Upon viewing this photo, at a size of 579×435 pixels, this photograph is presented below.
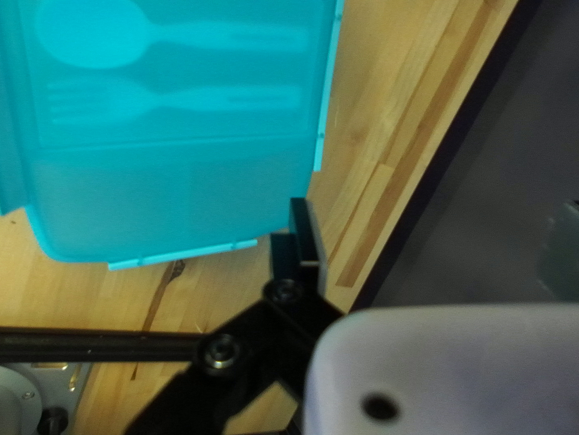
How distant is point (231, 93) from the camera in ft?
0.814

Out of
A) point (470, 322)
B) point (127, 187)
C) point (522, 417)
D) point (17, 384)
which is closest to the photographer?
point (522, 417)

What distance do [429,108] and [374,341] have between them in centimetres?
39.8

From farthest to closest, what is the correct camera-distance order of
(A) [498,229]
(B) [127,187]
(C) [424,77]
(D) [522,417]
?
(A) [498,229] > (C) [424,77] > (B) [127,187] > (D) [522,417]

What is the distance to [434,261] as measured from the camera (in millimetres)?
603

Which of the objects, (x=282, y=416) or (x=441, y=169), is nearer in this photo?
(x=282, y=416)

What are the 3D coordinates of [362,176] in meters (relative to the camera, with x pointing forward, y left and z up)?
(0.437, -0.074, 0.042)

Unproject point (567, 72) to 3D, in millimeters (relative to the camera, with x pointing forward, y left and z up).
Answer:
(530, -332, 175)

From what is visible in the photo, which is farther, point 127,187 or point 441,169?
point 441,169

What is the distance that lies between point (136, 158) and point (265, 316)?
6.53 inches

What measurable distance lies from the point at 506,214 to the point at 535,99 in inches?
5.86

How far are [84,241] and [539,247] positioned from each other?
0.488 metres

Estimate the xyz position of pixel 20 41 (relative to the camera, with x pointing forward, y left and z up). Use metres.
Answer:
(0.189, 0.127, 0.083)

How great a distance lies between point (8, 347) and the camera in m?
0.314

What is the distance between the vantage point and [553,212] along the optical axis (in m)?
0.508

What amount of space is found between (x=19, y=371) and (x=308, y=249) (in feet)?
1.067

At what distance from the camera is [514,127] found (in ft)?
1.844

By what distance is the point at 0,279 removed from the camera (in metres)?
0.306

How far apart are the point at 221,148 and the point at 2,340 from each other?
230 mm

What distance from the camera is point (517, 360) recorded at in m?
0.078

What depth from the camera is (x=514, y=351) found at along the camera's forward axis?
0.263 ft

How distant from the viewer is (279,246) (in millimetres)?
145

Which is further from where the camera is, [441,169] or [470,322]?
[441,169]
